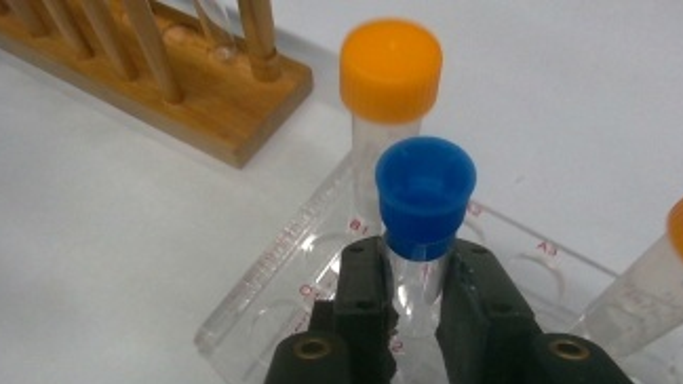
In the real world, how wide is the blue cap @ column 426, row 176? 1.2cm
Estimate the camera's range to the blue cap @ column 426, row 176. 6.4cm
